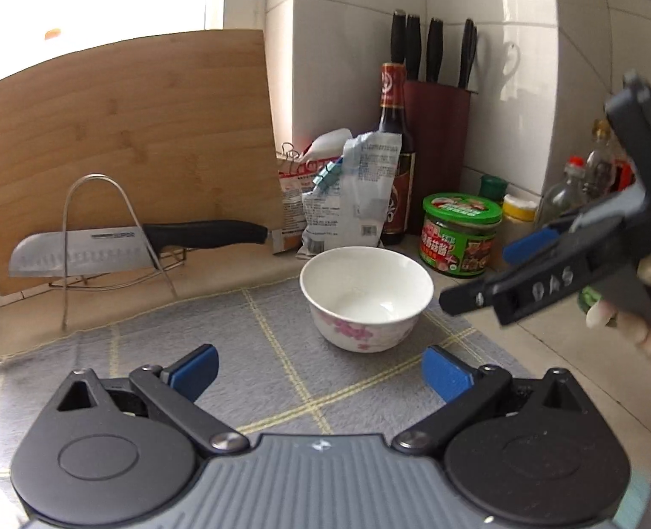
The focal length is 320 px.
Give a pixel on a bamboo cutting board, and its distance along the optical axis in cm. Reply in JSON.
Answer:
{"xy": [128, 144], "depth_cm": 26.2}

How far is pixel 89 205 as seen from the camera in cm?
24.8

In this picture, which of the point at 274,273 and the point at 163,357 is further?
the point at 274,273

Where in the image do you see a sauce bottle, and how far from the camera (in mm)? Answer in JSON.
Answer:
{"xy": [404, 186], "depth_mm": 395}

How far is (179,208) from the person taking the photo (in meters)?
0.298

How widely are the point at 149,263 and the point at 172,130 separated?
0.459ft

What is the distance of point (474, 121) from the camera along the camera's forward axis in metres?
0.416

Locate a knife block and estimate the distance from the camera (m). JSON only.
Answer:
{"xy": [439, 156], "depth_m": 0.411}

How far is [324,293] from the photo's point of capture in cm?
28.6

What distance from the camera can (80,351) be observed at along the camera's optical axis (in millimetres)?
229

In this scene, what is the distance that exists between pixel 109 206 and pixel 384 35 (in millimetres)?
455

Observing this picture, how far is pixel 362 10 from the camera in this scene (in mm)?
366

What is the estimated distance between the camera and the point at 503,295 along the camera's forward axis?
13.2cm

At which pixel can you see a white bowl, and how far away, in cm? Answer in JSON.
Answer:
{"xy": [366, 297], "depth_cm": 30.8}

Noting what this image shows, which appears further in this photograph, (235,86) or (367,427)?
(235,86)

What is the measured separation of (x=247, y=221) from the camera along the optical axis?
33.7cm

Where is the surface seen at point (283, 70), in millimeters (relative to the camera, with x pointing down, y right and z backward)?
(-280, -59, -392)

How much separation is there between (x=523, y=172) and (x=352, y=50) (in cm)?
30.4

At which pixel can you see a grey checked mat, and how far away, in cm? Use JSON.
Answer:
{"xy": [256, 369], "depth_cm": 24.0}

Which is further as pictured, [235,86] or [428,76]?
[428,76]

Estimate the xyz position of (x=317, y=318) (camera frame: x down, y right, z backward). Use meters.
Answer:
(0.042, -0.006, -0.244)

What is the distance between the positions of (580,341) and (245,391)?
34.4 cm
